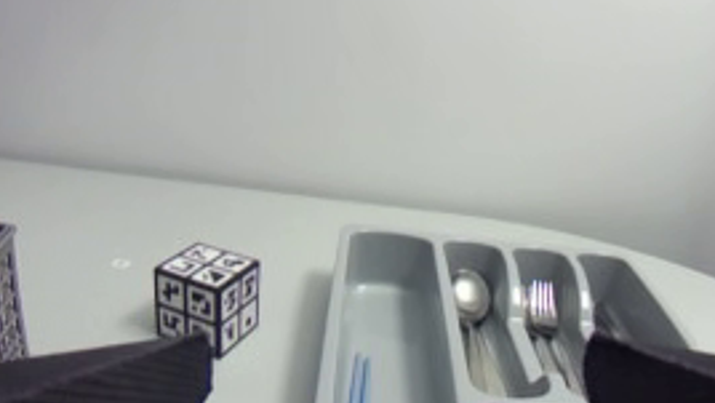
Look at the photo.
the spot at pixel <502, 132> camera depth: 79.1 cm
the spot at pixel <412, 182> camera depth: 82.0 cm
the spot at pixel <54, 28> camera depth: 76.8 cm
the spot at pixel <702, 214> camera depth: 81.5 cm
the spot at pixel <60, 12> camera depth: 75.9 cm
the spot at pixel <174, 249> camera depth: 60.9 cm
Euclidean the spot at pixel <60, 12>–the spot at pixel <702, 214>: 99.2 cm
